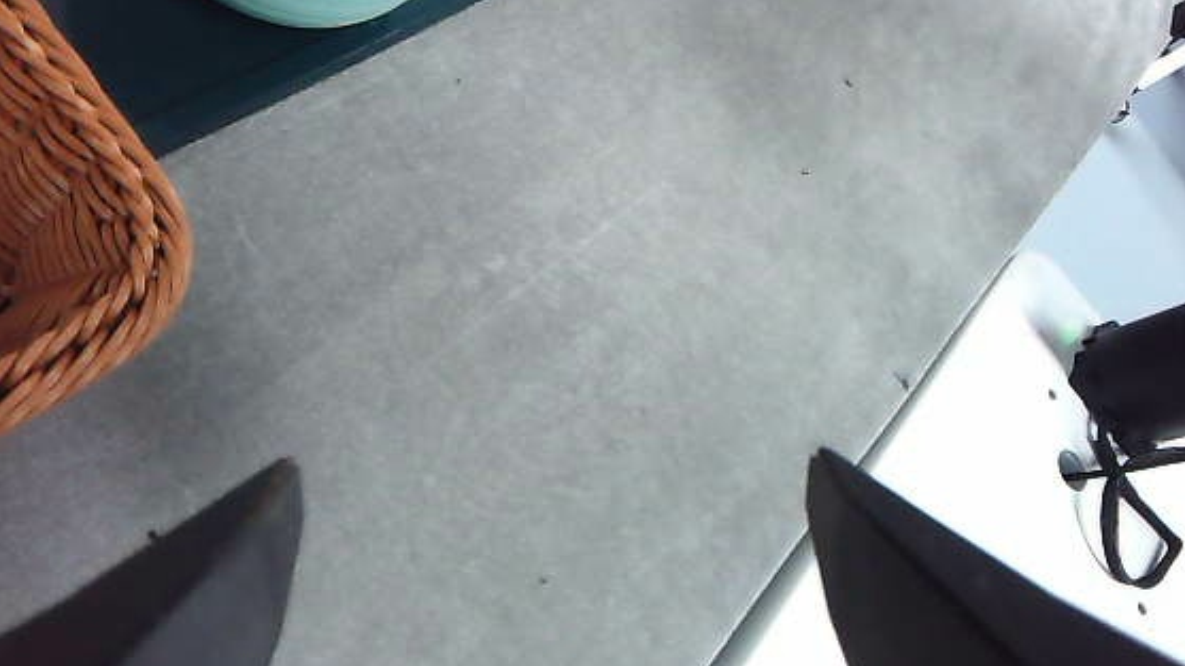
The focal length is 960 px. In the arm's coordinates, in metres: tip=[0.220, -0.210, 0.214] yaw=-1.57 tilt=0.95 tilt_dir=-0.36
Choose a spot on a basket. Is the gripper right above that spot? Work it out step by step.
Basket: at (28, 243)
Spot straight below the gripper: (271, 655)
Offset right in the picture ~ -0.083 m
Offset up in the picture ~ 0.094 m
Picture right, in the arm's axes = (cos(yaw), sin(yaw)) = (cos(-1.57), sin(-1.57)) = (0.001, -1.000)
Picture up, in the arm's axes = (-sin(yaw), cos(yaw)) = (1.000, 0.001)
Move = offset right * picture right + offset up * picture up = -0.083 * (0.001, -1.000) + 0.094 * (1.000, 0.001) = (0.094, 0.083) m
Target = tip + move = (0.220, -0.210) + (0.094, 0.083) = (0.314, -0.127) m
Distance to move = sqrt(0.094**2 + 0.083**2) = 0.125 m
Lined up (within 0.02 m)? 0.125 >= 0.02, so no
